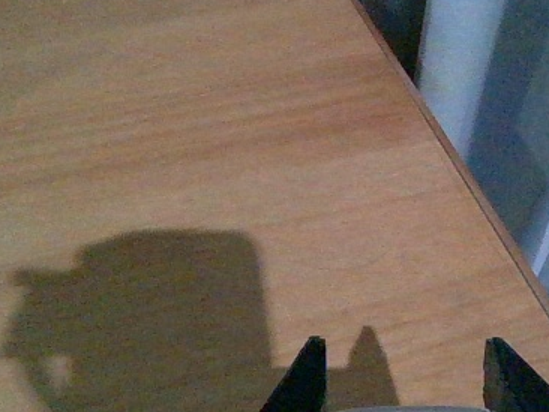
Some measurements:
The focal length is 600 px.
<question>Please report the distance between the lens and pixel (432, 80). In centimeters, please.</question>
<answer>34.4 centimetres</answer>
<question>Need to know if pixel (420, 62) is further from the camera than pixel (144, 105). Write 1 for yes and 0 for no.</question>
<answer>1</answer>
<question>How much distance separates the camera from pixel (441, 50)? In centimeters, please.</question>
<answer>33.0 centimetres</answer>
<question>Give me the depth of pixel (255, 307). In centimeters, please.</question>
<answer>17.2 centimetres</answer>
